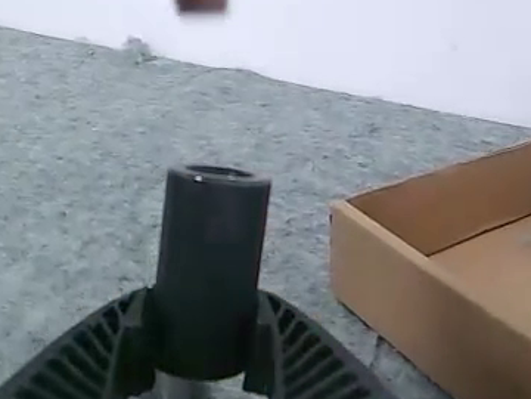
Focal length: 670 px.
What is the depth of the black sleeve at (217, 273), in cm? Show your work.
Physical size ≈ 1.9 cm
Endpoints: (159, 267), (258, 278)
Apparent size = √((258 − 159)² + (278 − 267)²) = 100 px
Depth = focal length × physical size ÷ apparent size = 670 × 1.9 ÷ 100 = 12.7 cm
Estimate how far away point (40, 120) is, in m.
0.448
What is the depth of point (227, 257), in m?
0.120
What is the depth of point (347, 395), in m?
0.095
